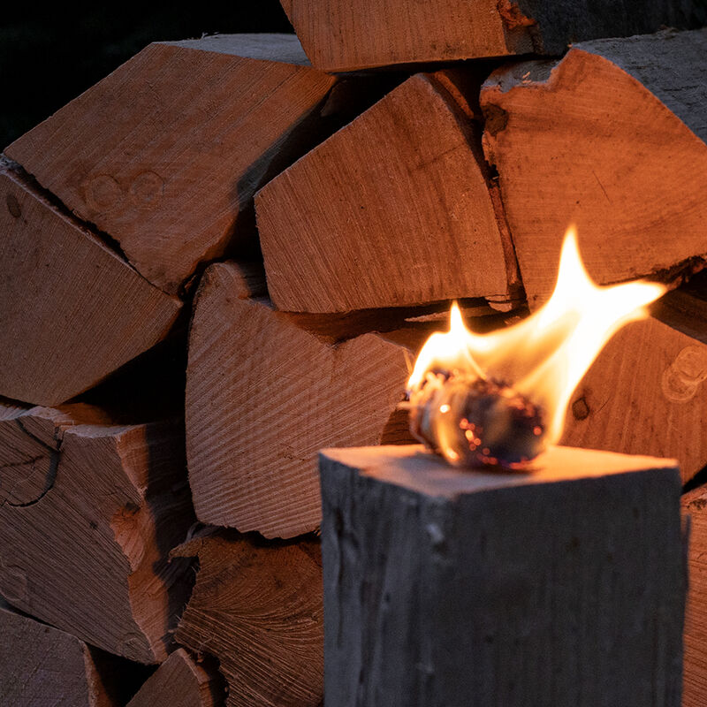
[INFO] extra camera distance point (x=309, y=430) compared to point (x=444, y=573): 21.9 cm
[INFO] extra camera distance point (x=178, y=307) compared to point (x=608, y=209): 12.0 cm
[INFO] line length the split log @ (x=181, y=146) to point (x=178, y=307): 7.5 cm
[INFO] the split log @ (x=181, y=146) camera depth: 60.8 cm
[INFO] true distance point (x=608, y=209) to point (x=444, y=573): 19.4 cm
